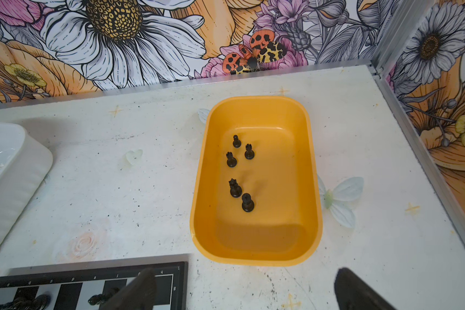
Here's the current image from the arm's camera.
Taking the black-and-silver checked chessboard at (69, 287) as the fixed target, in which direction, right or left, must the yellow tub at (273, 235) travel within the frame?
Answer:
left
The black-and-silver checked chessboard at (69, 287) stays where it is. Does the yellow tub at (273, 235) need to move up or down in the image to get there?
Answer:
down
